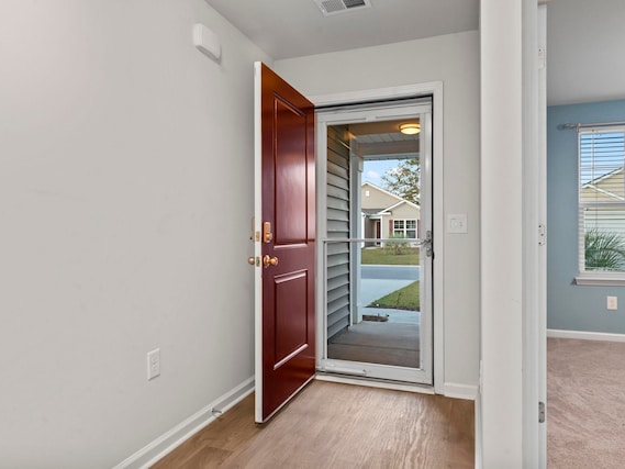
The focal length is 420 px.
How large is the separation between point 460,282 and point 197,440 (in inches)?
71.0

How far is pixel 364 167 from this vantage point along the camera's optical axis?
311 centimetres

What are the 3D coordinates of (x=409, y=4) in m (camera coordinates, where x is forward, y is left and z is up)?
(2.35, -0.55, 1.29)

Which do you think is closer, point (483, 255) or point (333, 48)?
point (483, 255)

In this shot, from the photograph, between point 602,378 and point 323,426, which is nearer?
point 323,426

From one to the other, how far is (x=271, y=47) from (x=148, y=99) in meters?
1.32

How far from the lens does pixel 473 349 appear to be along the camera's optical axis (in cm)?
264

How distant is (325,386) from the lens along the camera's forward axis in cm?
288

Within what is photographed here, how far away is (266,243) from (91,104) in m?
1.06

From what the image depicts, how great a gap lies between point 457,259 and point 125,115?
81.9 inches

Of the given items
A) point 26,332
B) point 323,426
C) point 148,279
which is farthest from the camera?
point 323,426

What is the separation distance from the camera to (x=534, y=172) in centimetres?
152

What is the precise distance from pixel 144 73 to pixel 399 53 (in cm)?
175

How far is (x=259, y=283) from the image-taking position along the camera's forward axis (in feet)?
7.33

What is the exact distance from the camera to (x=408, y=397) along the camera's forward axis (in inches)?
106

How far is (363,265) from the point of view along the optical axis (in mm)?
3133

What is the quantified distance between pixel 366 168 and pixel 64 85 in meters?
2.07

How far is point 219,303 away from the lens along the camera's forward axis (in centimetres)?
240

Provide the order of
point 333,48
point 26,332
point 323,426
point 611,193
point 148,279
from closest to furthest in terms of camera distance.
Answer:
1. point 26,332
2. point 148,279
3. point 323,426
4. point 333,48
5. point 611,193

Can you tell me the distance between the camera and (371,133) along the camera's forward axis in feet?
10.1

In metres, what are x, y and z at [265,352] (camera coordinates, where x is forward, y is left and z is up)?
(2.28, 0.26, -0.65)

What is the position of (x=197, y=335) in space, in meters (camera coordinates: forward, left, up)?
(2.21, 0.61, -0.54)
